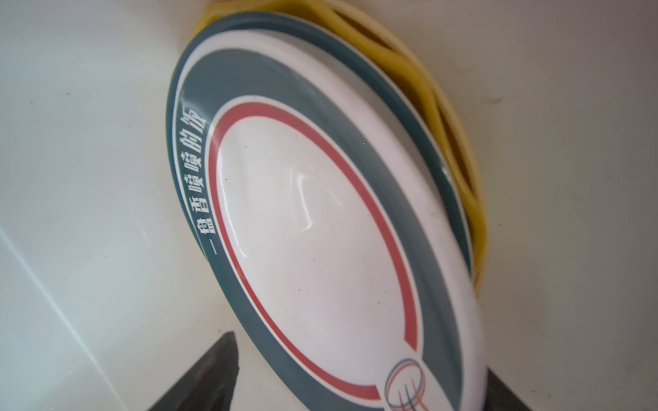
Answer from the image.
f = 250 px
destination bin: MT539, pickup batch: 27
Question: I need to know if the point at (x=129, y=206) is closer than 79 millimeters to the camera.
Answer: no

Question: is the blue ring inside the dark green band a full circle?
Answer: there's no blue ring there, the ring inside the dark green band is red.

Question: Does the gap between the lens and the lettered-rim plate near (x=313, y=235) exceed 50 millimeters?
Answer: yes

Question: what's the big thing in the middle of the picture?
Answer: it's a white plate with a dark green band and writing around its rim.

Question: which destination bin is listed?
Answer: the destination bin is MT539.

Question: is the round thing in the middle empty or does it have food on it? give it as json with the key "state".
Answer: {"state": "empty"}

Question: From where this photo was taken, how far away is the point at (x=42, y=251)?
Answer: 150 millimeters

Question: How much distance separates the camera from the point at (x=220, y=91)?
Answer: 117 millimeters

